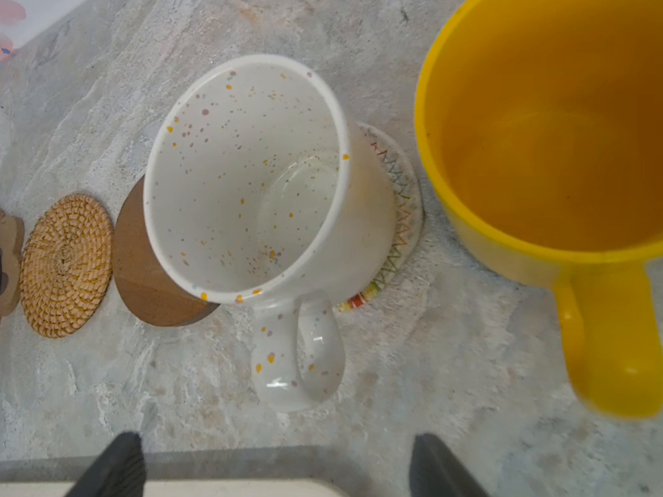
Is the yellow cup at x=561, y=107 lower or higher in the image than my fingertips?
In the image, the yellow cup at x=561, y=107 appears higher than the fingertips.
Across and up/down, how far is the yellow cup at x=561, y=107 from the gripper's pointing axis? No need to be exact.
Go 127mm right and 42mm up.
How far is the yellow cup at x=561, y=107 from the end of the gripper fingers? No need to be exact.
182mm away.
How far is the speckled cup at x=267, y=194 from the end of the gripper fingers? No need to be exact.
169mm away.
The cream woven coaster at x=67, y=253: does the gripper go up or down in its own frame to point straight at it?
It's down.
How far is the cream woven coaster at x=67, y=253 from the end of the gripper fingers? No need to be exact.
301mm away.
